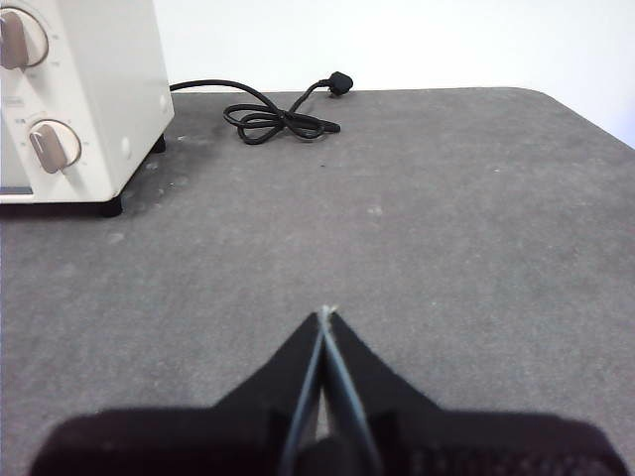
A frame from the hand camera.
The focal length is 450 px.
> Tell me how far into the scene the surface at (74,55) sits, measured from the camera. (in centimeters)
About 30.8 cm from the camera.
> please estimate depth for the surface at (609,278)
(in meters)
Maybe 0.338 m.
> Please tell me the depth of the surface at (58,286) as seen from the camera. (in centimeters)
Looks like 32.1 cm.
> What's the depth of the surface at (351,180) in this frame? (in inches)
Around 18.5 in.
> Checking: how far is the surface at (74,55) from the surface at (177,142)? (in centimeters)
I'd say 24.1 cm.
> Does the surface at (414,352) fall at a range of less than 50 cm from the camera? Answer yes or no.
Yes.
